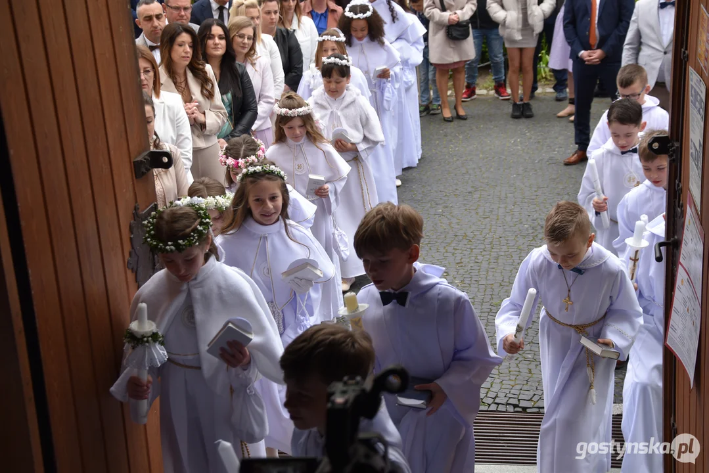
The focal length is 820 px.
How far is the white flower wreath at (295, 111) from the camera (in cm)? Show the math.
Opposite edges: (273, 110), (311, 111)
Actual size: about 31.5 cm
Size in pixels = sqrt((311 - 273)^2 + (111 - 110)^2) = 38 px
Depth = focal length * actual size / size in pixels = 820 * 31.5 / 38 = 679.7 cm
